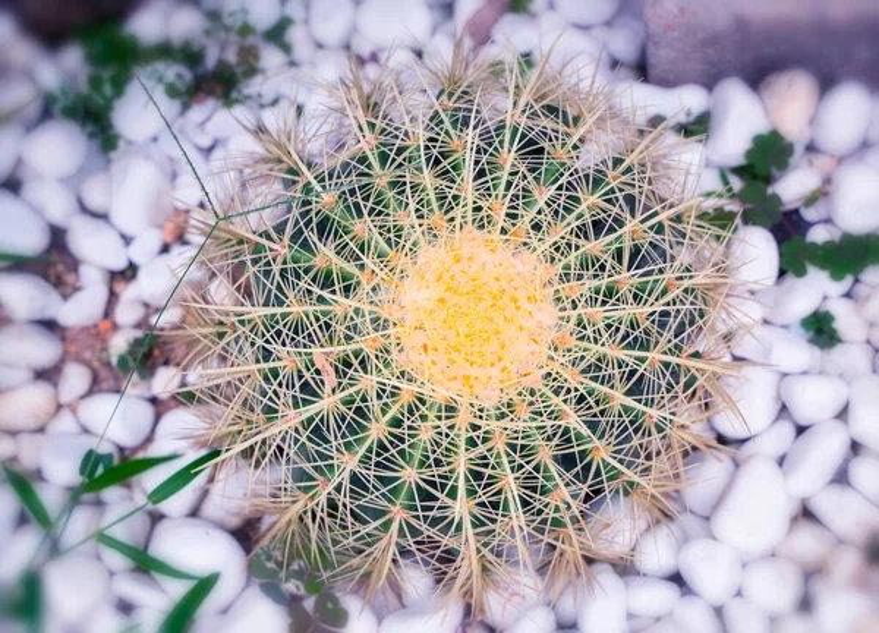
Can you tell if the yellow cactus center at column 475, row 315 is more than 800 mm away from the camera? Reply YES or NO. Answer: NO
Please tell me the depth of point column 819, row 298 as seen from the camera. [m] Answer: The distance between the lens and point column 819, row 298 is 0.674 m.
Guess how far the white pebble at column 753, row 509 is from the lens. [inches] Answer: Looking through the camera, the white pebble at column 753, row 509 is about 24.9 in away.
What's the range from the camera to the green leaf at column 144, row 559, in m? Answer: The camera is separated from the green leaf at column 144, row 559 by 0.588 m.
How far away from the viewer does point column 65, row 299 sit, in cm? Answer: The depth of point column 65, row 299 is 68.8 cm.
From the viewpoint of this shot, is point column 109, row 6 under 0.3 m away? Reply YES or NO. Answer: NO
